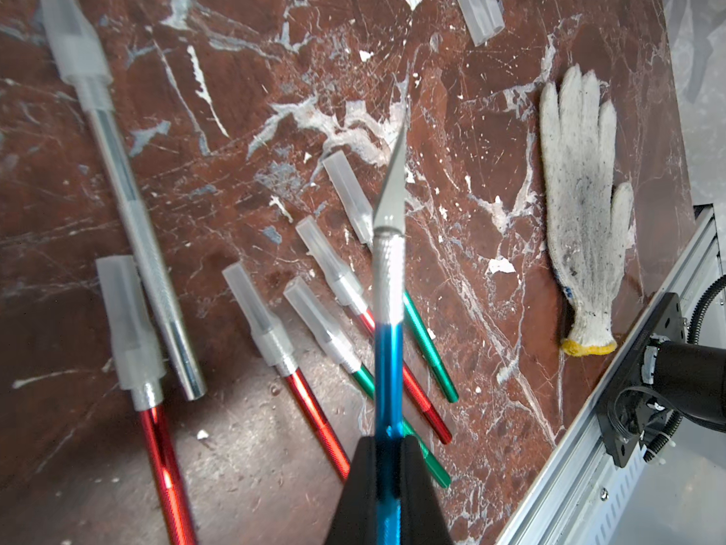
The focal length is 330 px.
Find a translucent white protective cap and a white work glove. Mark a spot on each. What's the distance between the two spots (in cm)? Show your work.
Translucent white protective cap: pixel (333, 340), depth: about 14.5 cm
White work glove: pixel (586, 216), depth: about 27.6 cm
Offset across the image: about 20.4 cm
Depth offset = 27.6 - 14.5 = 13.1 cm
Total distance = sqrt(offset across the image^2 + depth offset^2) = sqrt(20.4^2 + 13.1^2) = 24.2 cm
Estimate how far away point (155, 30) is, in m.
0.12
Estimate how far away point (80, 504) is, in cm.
10.6
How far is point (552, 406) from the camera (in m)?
0.26
